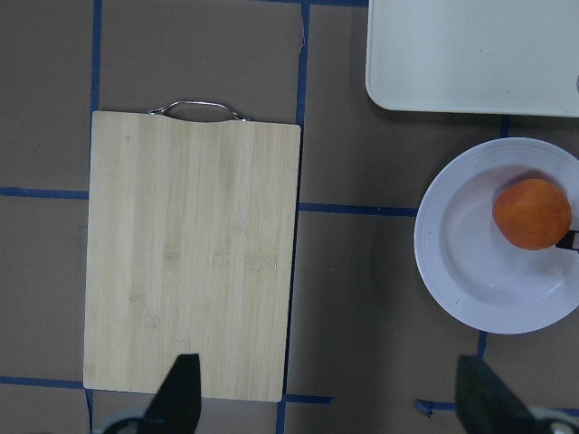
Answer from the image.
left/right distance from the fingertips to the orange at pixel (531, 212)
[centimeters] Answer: 23.9 right
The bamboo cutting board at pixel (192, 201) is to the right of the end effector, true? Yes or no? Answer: No.
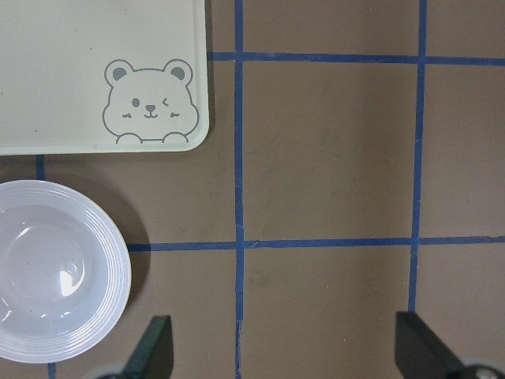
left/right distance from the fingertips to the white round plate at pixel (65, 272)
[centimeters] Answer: 24.9 left
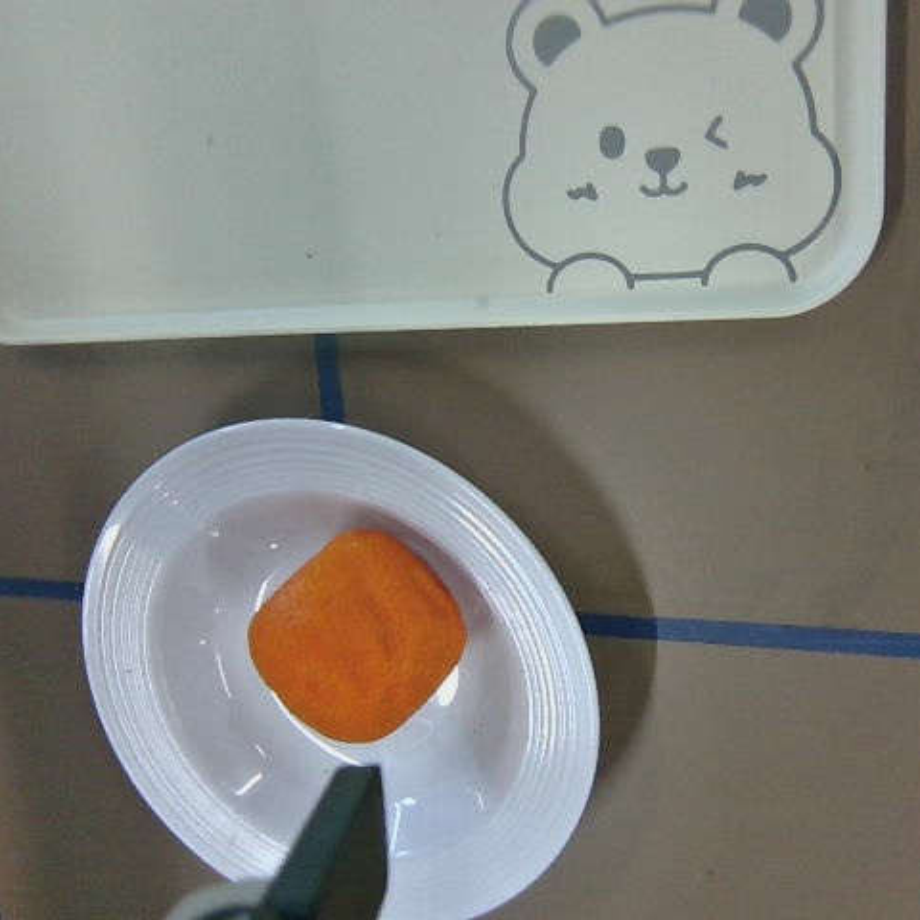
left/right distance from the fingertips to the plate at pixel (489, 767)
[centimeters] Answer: 5.1 left
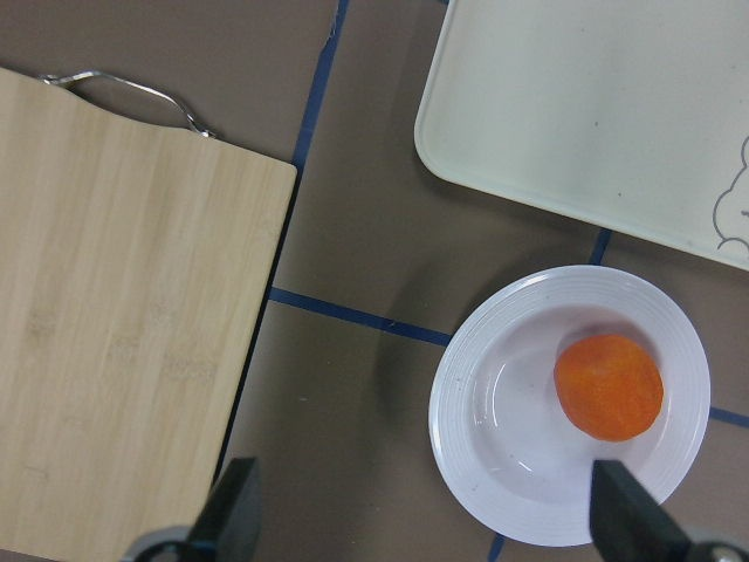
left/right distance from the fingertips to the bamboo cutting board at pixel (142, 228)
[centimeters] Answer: 17.9 left
